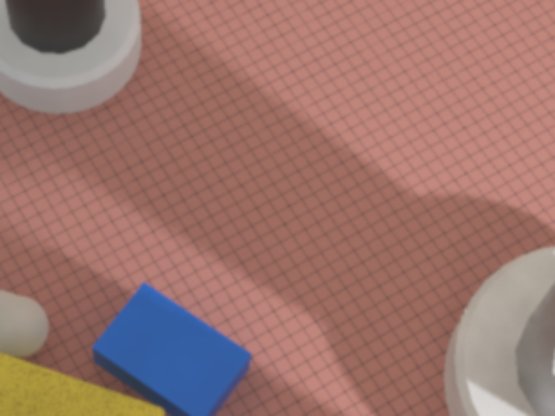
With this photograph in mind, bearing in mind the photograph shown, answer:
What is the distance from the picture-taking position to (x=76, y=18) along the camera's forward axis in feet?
2.23

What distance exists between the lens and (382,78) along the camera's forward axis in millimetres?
752

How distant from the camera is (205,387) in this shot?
2.072 ft

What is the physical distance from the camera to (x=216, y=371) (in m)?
0.64

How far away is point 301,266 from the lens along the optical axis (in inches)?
27.27
